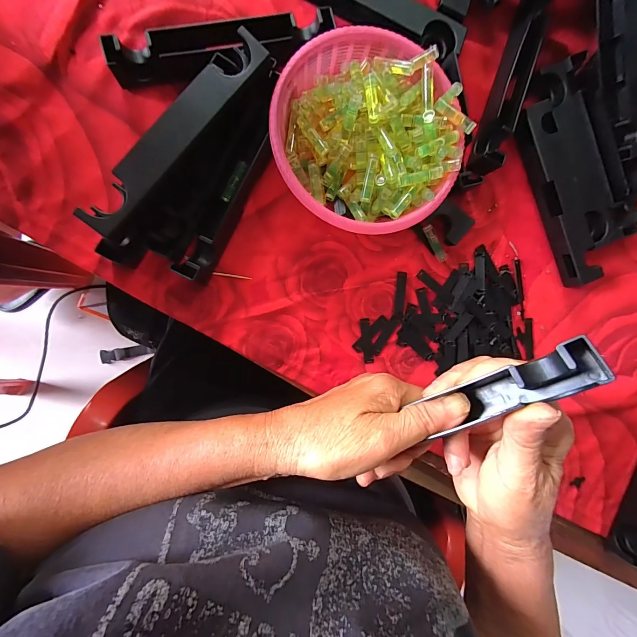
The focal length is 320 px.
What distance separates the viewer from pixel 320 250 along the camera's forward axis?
1.069 feet

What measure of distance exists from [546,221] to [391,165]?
202 millimetres

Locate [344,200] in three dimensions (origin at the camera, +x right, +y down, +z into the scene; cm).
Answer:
(2.5, -11.4, 31.4)

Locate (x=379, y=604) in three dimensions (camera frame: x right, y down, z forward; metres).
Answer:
(0.035, 0.164, 0.186)

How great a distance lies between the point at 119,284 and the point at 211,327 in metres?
0.088

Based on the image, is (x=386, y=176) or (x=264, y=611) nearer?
(x=264, y=611)

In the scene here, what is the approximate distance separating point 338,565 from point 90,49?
45.3 centimetres

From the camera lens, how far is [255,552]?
179 mm

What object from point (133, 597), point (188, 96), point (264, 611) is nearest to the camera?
point (133, 597)

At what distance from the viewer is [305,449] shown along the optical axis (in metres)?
0.198

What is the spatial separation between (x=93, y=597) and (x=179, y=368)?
9.93 inches

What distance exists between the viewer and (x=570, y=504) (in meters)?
0.375

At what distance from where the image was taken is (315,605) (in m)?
0.178

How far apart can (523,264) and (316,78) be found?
0.288 m

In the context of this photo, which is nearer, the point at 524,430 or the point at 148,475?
the point at 524,430

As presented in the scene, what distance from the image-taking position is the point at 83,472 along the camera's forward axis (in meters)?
0.209

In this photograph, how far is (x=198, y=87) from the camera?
0.831 ft

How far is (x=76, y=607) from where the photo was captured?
0.135 m

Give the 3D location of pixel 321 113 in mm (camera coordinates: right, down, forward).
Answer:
(2, -188, 298)

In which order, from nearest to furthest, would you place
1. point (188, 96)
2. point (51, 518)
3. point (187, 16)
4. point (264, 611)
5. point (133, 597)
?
point (133, 597) → point (264, 611) → point (51, 518) → point (188, 96) → point (187, 16)

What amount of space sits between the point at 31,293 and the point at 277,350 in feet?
2.234

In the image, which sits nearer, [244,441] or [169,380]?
[244,441]

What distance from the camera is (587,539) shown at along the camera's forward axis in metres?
0.387
